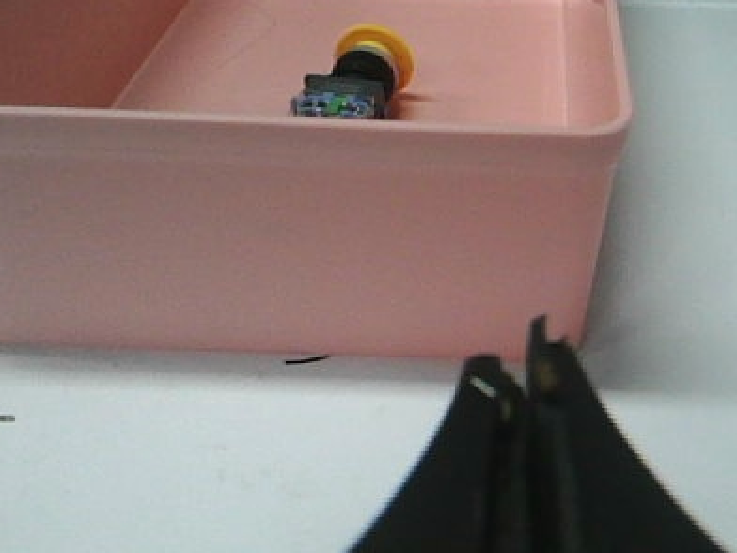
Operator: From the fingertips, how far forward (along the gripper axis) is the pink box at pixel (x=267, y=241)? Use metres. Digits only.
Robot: 0.158
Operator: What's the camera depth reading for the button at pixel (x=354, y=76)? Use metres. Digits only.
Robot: 0.415
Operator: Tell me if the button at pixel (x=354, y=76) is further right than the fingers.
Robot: No
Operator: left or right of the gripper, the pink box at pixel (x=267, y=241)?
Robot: left
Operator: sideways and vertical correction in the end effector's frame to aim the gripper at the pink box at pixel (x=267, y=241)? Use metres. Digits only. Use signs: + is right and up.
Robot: (-0.076, -0.048)
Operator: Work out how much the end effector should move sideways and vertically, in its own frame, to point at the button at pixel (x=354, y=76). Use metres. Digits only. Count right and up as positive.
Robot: (-0.073, -0.035)
